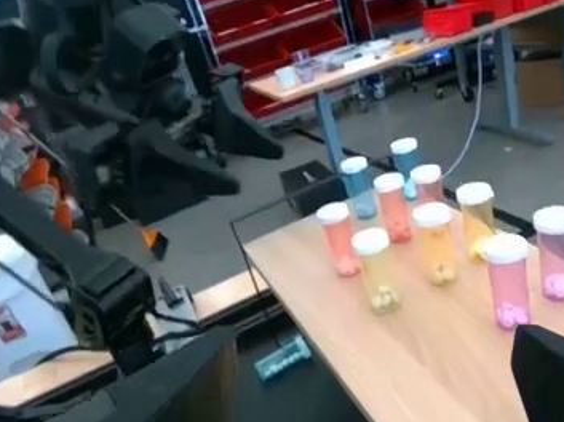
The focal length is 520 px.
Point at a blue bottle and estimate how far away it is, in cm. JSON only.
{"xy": [358, 183], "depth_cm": 52.2}
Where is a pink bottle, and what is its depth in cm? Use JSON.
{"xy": [556, 216], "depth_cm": 33.1}
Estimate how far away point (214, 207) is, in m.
3.598
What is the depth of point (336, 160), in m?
2.899
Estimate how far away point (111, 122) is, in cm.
35.7
